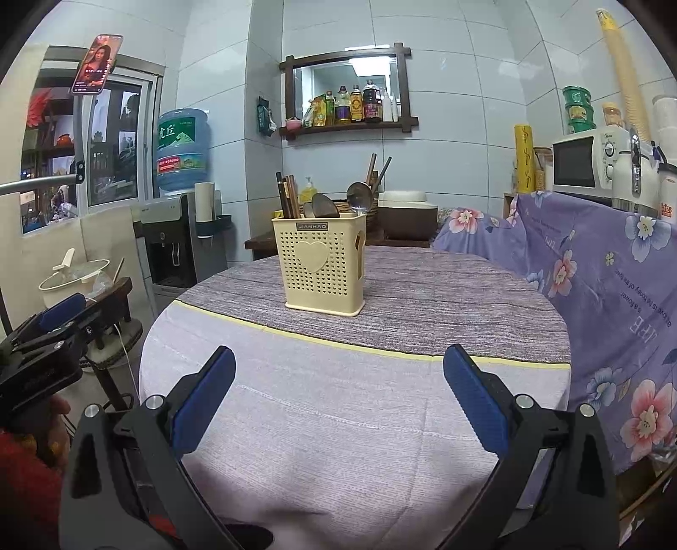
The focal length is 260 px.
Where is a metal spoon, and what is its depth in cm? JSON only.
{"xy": [360, 197], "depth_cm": 37.9}
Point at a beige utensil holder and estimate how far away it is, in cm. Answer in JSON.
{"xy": [320, 253], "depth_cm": 38.8}
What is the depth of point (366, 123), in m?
1.18
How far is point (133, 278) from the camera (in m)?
0.96
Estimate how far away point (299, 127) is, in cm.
126.1
